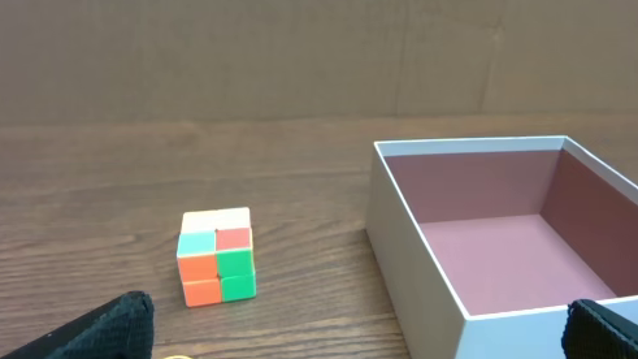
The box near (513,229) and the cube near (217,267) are 27.9 centimetres apart.
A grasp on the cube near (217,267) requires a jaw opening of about 4.9 centimetres.
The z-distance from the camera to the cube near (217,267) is 29.0 centimetres.
